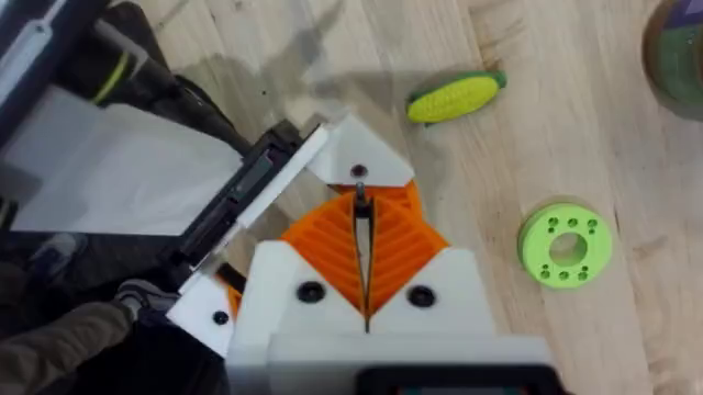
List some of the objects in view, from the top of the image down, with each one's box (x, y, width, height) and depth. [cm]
yellow toy corn: [408, 71, 98, 52]; 36.2 cm
green ring with holes: [517, 203, 95, 86]; 40.7 cm

